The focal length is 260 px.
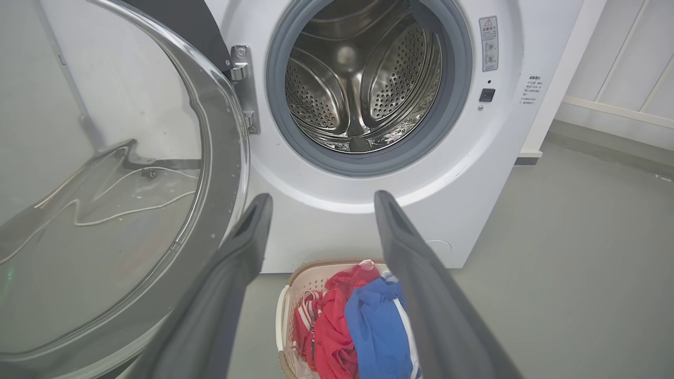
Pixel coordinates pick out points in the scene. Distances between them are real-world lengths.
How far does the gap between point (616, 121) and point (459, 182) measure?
1633 millimetres

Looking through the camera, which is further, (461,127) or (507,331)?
(507,331)

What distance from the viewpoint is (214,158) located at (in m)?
0.330

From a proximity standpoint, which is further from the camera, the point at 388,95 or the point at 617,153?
the point at 617,153

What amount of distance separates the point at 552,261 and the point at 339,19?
3.042ft

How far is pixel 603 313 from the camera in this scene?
0.616 meters

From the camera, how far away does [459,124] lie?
0.475 meters

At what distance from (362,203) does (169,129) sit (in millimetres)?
383

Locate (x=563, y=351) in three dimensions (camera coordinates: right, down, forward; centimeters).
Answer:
(50.7, 37.7, 54.4)

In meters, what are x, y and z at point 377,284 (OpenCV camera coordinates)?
(0.087, 0.211, 0.533)

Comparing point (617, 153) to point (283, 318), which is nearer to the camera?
point (283, 318)

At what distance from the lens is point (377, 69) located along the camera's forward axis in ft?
2.570

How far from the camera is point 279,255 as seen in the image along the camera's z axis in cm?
62.4

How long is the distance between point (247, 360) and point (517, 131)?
689 millimetres

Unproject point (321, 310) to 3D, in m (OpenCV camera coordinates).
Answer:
(-0.027, 0.263, 0.531)

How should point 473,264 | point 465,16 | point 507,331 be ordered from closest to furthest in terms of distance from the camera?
point 465,16, point 507,331, point 473,264

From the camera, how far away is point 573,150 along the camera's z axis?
1363 mm

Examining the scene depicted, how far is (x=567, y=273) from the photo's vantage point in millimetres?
717

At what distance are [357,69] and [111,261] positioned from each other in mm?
729

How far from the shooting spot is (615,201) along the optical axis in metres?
0.991

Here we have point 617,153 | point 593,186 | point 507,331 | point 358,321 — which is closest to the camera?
point 358,321

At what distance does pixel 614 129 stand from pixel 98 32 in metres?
2.174

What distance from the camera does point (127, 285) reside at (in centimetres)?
26.8
